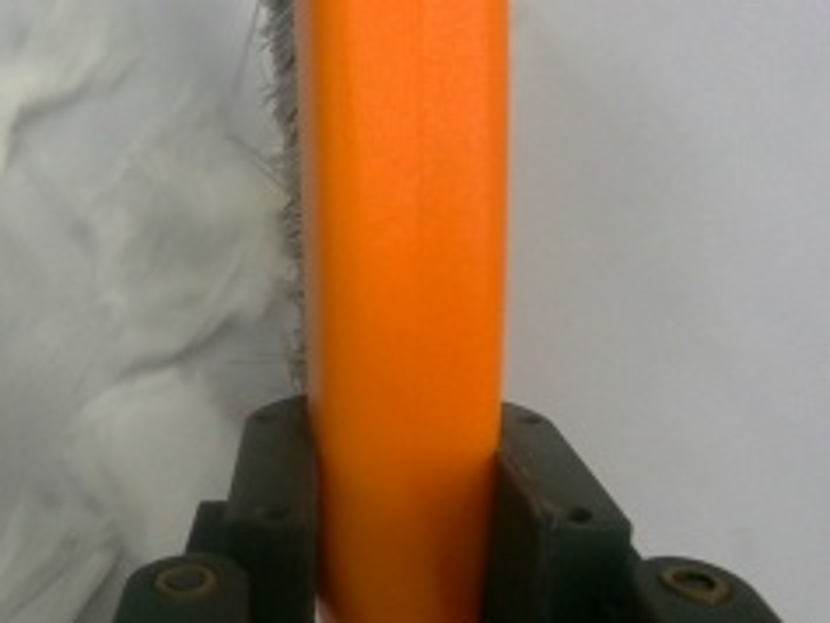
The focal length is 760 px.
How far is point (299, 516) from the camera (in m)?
0.077
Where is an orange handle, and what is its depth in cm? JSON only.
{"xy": [400, 57], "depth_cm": 7.9}
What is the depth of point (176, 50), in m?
0.184
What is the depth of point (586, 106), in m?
0.192
